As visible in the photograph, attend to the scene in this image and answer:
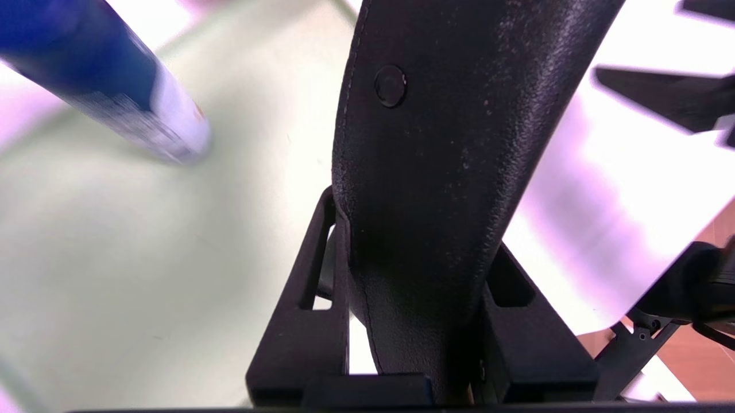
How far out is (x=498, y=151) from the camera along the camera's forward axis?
0.07 metres

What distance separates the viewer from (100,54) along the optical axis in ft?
0.49

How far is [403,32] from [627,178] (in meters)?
0.37

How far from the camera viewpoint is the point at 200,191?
300 millimetres

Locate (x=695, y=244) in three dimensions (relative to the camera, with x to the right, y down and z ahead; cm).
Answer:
(33.1, 3.6, 36.8)

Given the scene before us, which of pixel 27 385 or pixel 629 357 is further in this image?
pixel 629 357

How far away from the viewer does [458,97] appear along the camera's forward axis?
0.07m

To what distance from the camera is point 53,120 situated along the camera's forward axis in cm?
28.6

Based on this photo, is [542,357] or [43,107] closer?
[542,357]

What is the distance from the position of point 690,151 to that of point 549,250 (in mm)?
187

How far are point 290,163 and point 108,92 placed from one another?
15.3cm

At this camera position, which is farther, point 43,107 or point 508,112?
point 43,107

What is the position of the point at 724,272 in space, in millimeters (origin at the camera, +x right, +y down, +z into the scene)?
(336, 59, 345)

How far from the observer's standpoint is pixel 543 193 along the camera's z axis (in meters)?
0.34

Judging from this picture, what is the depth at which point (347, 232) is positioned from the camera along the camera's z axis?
0.336ft

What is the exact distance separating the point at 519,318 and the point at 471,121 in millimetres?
43

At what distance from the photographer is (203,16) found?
32.0cm

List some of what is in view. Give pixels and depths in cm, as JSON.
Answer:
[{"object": "dark leathery case", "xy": [436, 172], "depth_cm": 7.8}]
